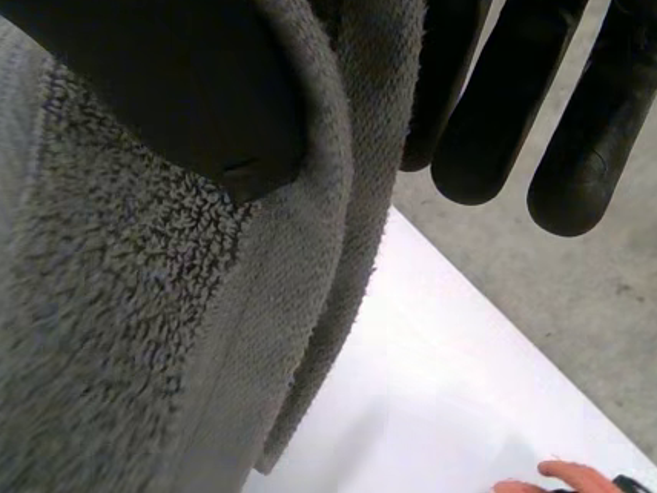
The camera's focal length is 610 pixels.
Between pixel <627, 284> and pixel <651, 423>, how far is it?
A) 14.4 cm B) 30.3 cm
A
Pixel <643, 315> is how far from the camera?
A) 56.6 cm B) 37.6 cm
A
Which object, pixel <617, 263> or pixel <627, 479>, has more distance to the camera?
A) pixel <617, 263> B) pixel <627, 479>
A
